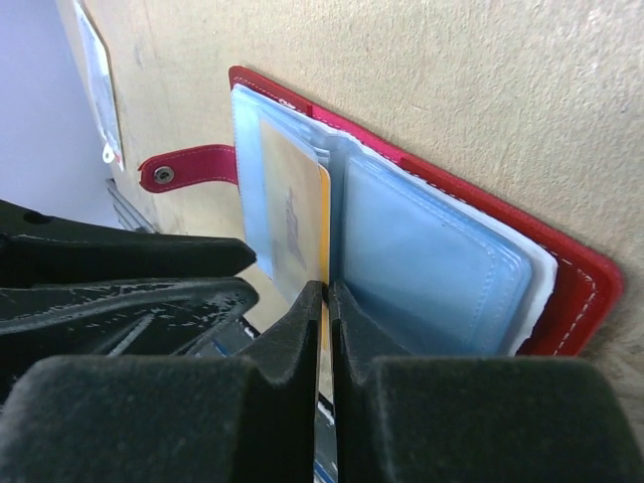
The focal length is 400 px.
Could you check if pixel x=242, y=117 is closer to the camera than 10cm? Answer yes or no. No
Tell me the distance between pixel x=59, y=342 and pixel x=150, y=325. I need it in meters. 0.029m
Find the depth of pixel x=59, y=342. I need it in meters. 0.130m
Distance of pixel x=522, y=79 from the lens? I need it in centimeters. 7.9cm
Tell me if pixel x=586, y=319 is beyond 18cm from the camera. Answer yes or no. No
